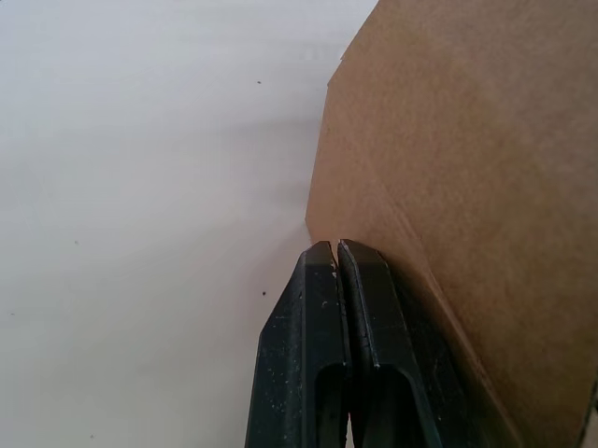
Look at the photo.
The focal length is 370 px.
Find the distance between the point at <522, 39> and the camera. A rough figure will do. 59 mm
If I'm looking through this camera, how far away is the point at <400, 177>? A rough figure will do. 78 mm
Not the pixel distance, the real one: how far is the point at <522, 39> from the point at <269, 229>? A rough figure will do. 101 mm
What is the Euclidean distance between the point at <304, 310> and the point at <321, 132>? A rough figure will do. 67 mm
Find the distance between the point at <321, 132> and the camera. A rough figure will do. 116 mm
